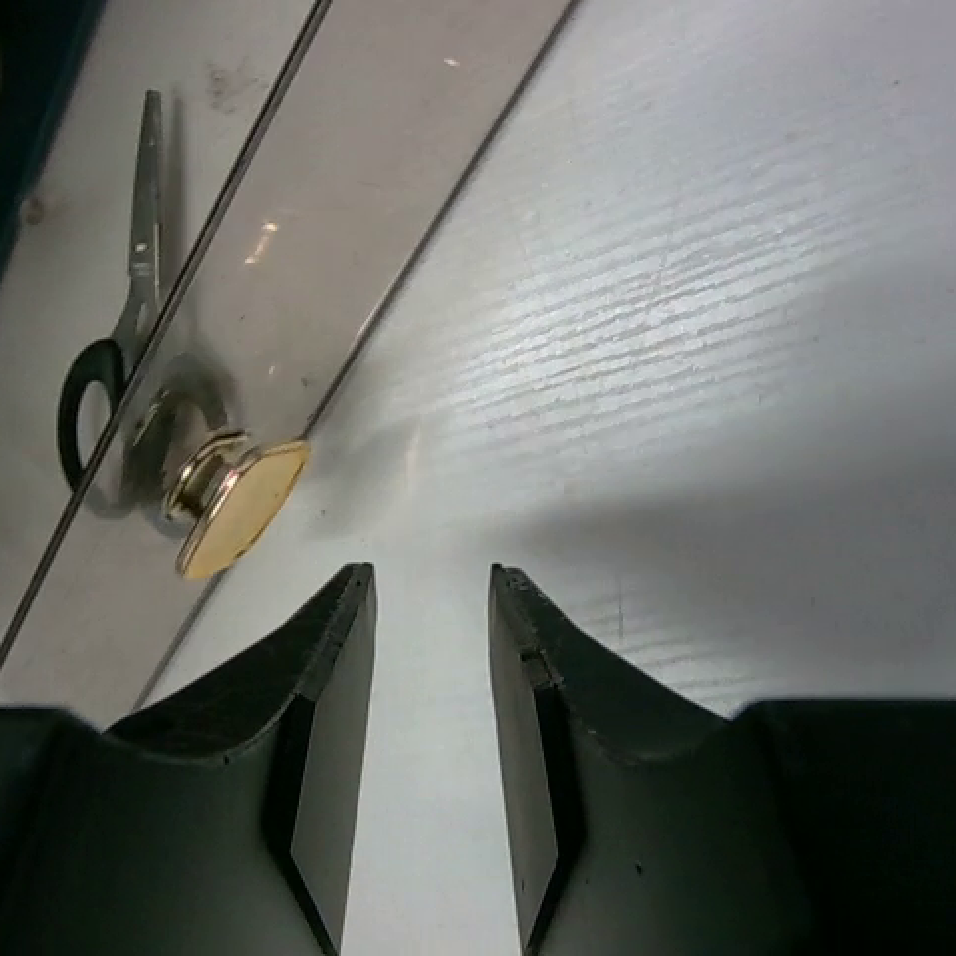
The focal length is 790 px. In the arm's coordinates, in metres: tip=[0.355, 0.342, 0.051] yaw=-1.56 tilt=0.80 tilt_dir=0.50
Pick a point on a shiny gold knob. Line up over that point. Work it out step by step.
Shiny gold knob: pixel (234, 486)
Spot straight below the gripper: (512, 534)
Error right in the picture ≈ -0.041 m
Error up in the picture ≈ 0.016 m
Picture right, in the arm's axes = (cos(yaw), sin(yaw)) = (cos(-1.56), sin(-1.56)) = (0.011, -1.000)
Picture up, in the arm's axes = (-sin(yaw), cos(yaw)) = (1.000, 0.011)
Move = error right · picture right + error up · picture up = -0.041 · (0.011, -1.000) + 0.016 · (1.000, 0.011) = (0.016, 0.041) m
Target = tip + move = (0.355, 0.342) + (0.016, 0.041) = (0.371, 0.383) m
Distance to move = √(0.016² + 0.041²) = 0.044 m
Already lined up (within 0.02 m)? 0.044 ≥ 0.02, so no
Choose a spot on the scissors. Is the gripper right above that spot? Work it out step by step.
Scissors: pixel (106, 363)
Spot straight below the gripper: (512, 534)
Error right in the picture ≈ -0.122 m
Error up in the picture ≈ 0.040 m
Picture right, in the arm's axes = (cos(yaw), sin(yaw)) = (cos(-1.56), sin(-1.56)) = (0.011, -1.000)
Picture up, in the arm's axes = (-sin(yaw), cos(yaw)) = (1.000, 0.011)
Move = error right · picture right + error up · picture up = -0.122 · (0.011, -1.000) + 0.040 · (1.000, 0.011) = (0.039, 0.122) m
Target = tip + move = (0.355, 0.342) + (0.039, 0.122) = (0.394, 0.464) m
Distance to move = √(0.039² + 0.122²) = 0.128 m
Lined up (within 0.02 m)? 0.128 ≥ 0.02, so no
